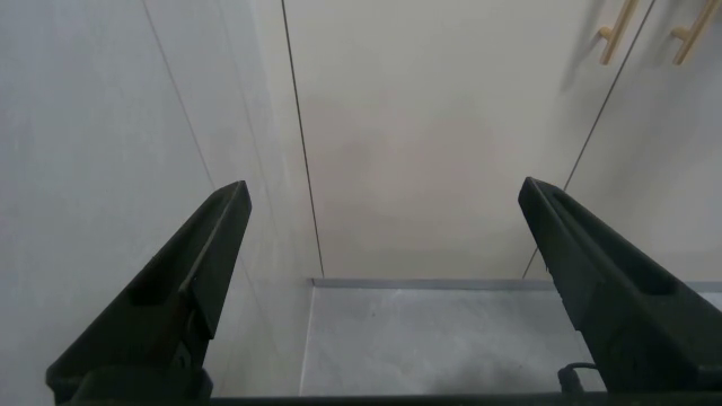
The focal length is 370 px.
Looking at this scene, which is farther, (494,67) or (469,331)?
(469,331)

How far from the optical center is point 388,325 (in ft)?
2.486

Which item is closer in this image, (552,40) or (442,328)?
(552,40)

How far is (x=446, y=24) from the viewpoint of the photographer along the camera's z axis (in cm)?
39.5

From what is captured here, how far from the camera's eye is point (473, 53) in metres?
0.414

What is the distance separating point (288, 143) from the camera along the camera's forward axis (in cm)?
51.9

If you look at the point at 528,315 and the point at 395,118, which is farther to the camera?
the point at 528,315

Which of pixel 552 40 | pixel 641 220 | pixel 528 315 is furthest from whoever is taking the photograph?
pixel 528 315

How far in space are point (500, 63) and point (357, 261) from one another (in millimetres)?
420

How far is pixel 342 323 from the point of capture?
29.93 inches

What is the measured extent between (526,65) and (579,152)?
15.3 cm

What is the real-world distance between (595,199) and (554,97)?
18.3cm

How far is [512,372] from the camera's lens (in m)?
0.696

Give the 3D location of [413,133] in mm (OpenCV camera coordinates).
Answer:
(72, -99, 495)

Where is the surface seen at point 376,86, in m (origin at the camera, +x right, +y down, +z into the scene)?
(0.020, -0.148, 0.451)

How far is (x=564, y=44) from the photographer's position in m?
0.398

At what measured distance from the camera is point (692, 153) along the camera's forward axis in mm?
469

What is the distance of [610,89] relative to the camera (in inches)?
16.71

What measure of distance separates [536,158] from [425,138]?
0.157m

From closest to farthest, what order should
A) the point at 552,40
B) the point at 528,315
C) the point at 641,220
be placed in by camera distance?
the point at 552,40 < the point at 641,220 < the point at 528,315

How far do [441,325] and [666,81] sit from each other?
1.797ft

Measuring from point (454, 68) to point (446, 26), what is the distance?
0.049 meters

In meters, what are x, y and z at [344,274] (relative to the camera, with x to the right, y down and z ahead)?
(-0.031, 0.133, 0.732)
